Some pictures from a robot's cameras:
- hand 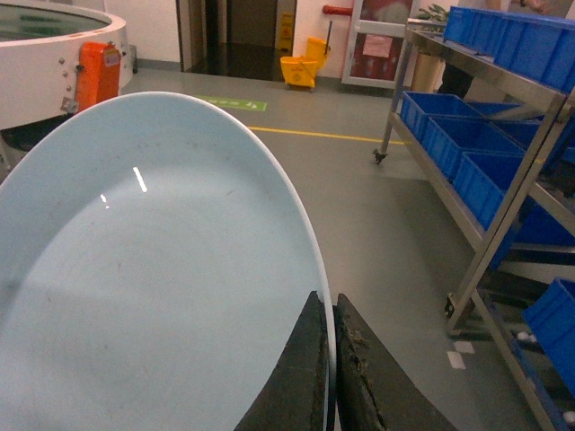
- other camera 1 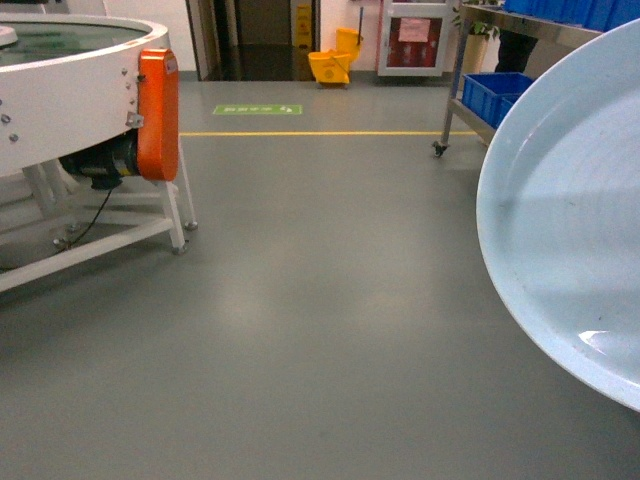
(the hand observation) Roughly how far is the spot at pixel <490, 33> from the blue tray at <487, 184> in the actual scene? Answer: About 0.780 m, straight-line.
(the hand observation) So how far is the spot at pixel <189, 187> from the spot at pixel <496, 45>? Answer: About 1.664 m.
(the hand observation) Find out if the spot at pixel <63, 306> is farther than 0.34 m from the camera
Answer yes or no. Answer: No
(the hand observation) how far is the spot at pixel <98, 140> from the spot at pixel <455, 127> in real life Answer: Roughly 2.052 m in a straight line.
